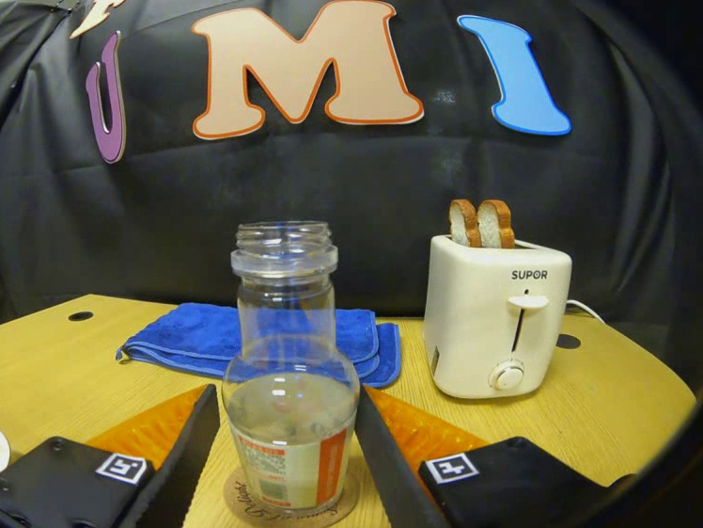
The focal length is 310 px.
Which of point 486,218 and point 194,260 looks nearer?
point 486,218

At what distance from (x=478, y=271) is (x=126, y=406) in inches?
14.65

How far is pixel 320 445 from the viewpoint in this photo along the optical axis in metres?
0.10

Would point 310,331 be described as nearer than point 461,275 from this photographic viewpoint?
Yes

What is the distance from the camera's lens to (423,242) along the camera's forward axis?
1.509ft

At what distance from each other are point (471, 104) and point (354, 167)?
0.762ft

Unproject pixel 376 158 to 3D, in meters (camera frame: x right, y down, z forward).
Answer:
(0.043, -0.178, 0.425)

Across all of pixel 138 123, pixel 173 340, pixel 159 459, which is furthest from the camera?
pixel 138 123

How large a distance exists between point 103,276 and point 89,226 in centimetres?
14.0

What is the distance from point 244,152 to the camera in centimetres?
42.9

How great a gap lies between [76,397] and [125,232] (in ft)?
1.37

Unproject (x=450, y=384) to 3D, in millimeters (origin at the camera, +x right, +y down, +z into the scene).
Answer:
(105, 134, 268)

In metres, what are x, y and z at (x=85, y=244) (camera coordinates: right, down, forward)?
(-0.613, -0.053, 0.494)

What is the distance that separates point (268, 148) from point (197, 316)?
324mm

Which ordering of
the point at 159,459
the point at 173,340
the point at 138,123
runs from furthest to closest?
the point at 138,123
the point at 173,340
the point at 159,459

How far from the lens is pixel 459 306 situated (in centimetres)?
25.9

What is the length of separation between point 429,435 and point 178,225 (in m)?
0.54

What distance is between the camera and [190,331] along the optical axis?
36.4 centimetres

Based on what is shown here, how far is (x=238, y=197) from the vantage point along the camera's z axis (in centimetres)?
45.3

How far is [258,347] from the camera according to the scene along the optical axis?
10.1 cm

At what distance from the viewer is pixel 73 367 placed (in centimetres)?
24.5

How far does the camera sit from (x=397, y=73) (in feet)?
1.25

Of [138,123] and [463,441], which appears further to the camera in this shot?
[138,123]
